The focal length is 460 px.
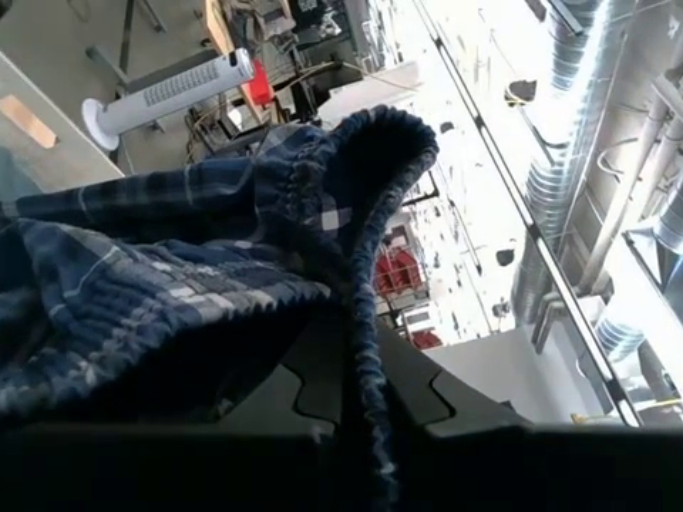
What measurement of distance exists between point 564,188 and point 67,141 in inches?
159.20

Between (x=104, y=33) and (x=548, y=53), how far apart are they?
2898 mm

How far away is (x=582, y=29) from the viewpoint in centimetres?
285.5

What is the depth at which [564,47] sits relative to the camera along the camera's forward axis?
10.146 feet

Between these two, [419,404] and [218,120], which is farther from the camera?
[218,120]

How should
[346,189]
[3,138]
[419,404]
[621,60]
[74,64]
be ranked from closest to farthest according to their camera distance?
[419,404] → [346,189] → [3,138] → [74,64] → [621,60]

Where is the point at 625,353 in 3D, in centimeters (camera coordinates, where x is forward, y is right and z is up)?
(360.6, 205.7, -71.2)

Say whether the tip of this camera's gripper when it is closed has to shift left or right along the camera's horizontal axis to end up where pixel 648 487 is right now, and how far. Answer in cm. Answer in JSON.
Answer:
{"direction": "right", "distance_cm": 2.5}

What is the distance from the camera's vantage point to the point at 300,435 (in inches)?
1.36

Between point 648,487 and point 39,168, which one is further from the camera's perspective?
point 39,168

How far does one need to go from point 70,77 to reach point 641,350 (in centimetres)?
424.7

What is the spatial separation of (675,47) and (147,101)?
2.818 m

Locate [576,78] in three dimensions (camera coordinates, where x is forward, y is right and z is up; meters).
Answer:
(3.143, 1.504, 1.142)

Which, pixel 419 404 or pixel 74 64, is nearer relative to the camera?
pixel 419 404

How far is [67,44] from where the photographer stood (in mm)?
2306

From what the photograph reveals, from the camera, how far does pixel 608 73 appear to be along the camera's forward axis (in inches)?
119.37

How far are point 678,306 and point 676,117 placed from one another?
40.79 inches

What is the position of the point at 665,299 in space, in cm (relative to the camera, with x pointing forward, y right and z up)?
(276.6, 178.5, -24.1)

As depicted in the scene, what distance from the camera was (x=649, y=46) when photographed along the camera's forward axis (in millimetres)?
2843

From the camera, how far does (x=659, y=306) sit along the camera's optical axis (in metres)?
2.799

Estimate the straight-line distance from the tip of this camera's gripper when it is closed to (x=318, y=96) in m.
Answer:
4.283

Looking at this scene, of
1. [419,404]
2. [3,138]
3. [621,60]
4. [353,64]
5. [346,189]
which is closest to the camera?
[419,404]

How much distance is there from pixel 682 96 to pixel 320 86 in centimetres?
252.9

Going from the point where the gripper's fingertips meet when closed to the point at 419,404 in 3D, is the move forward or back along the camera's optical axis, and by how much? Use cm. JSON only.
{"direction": "back", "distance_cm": 4.6}

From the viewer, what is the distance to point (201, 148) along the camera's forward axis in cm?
367.9

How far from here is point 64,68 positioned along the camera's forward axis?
7.312 ft

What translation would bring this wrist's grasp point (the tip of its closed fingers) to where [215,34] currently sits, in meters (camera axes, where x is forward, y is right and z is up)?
(2.213, -0.651, 1.161)
